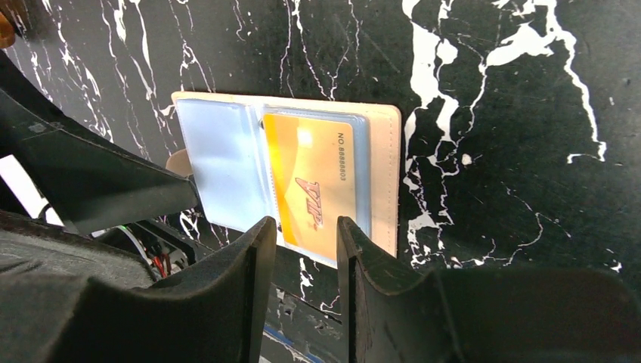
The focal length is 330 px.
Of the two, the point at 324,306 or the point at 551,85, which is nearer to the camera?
the point at 551,85

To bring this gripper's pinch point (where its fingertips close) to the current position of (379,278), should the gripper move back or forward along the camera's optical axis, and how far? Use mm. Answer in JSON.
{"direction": "back", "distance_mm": 74}

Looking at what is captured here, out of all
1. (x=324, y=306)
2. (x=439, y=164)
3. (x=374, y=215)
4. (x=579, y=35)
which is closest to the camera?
(x=579, y=35)

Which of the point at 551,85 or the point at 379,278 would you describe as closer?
the point at 379,278

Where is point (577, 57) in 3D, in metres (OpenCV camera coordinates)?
(0.081, -0.040, 0.102)

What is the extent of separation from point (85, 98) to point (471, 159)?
349 millimetres

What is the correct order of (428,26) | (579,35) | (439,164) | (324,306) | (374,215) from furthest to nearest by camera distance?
(324,306)
(374,215)
(439,164)
(428,26)
(579,35)

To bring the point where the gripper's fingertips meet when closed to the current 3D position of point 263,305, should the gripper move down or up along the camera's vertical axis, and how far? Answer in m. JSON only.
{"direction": "down", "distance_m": 0.028}

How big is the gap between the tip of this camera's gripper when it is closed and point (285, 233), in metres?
0.065

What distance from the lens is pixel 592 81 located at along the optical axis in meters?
0.102

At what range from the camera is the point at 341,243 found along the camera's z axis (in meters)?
0.129

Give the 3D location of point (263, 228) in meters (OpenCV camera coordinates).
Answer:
(-0.022, 0.016, 0.125)

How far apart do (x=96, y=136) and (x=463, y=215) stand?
0.607 feet

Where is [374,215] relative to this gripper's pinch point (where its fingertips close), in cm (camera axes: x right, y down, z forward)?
(3.5, -0.2, 2.0)

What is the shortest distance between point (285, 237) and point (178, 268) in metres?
0.210

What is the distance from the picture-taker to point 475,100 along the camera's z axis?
0.124m

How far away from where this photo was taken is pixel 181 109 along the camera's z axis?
0.701ft

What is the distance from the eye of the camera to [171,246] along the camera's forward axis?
0.348 meters

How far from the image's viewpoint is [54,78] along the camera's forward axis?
1.094 ft

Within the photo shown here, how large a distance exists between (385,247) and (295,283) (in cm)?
9.8

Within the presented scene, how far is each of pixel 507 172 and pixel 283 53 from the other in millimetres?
116

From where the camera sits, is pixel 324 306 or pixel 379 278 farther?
pixel 324 306

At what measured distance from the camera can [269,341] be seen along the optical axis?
316 millimetres

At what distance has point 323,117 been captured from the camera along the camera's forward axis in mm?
158

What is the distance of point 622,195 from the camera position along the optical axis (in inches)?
4.36

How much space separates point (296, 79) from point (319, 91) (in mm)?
15

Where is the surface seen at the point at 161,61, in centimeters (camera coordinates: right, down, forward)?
(-10.9, -8.4, 22.1)
